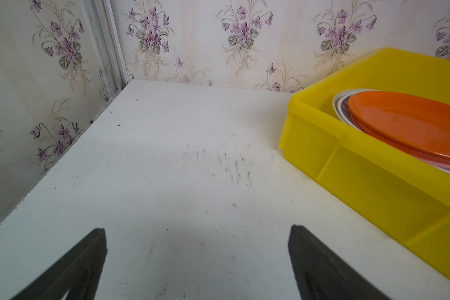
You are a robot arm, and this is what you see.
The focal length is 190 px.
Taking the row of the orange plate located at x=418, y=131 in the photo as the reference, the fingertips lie below it.
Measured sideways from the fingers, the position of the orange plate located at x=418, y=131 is 0.275 meters to the right.
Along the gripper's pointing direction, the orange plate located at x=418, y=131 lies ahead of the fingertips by 0.144 meters.
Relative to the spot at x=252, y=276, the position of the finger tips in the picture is higher.
